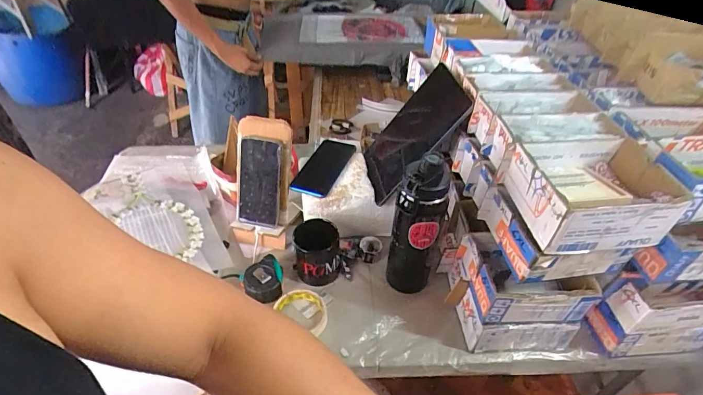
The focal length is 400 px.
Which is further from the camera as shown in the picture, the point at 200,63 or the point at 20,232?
the point at 200,63

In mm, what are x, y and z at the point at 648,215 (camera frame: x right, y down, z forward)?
(343, 20, 457)

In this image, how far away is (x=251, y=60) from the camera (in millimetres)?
1295

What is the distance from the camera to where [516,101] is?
0.644m

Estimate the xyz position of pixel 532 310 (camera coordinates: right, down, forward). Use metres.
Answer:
(0.263, 0.165, 0.574)

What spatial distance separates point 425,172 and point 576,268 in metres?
0.241

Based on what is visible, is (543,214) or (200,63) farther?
(200,63)

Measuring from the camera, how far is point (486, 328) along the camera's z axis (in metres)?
0.608

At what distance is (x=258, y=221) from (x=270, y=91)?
82.18 inches

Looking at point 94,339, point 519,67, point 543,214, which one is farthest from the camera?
point 519,67

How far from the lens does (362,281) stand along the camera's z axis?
0.762 metres

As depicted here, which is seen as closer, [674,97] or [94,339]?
[94,339]

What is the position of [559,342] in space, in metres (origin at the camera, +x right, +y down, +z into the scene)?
(0.339, 0.237, 0.644)

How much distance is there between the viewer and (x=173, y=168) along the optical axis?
39.36 inches

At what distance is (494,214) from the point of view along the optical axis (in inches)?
23.96

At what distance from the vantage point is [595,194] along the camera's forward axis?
512mm

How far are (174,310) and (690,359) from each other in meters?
0.814

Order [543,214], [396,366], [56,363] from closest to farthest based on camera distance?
[56,363]
[543,214]
[396,366]

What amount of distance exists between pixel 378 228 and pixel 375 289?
0.132 meters

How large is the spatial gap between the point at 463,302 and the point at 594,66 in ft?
1.681

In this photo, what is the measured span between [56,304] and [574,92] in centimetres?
71.9

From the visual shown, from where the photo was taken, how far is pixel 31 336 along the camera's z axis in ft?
0.616

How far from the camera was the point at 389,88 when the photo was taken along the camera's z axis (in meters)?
1.531
